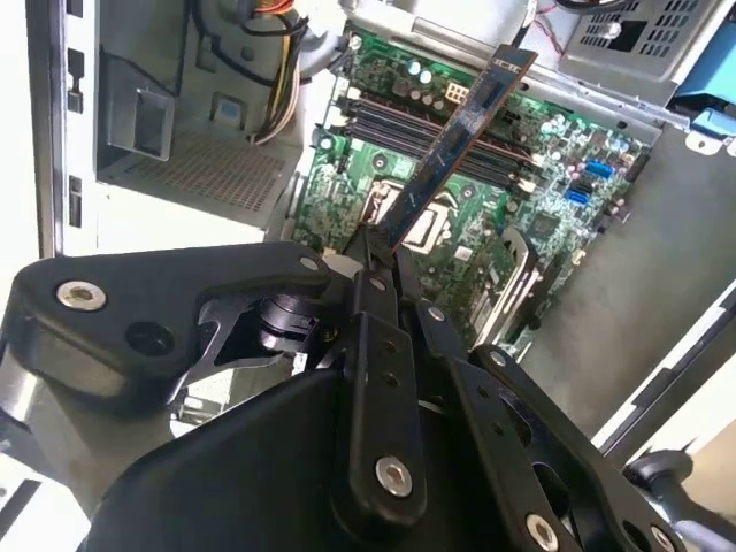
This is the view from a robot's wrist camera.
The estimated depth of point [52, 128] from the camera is 190 millimeters.
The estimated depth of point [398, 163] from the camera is 354 millimeters.
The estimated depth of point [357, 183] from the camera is 362 millimeters.
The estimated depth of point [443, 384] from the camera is 95 millimeters.
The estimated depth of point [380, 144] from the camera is 340 millimeters.
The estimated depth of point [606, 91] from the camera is 265 millimeters.
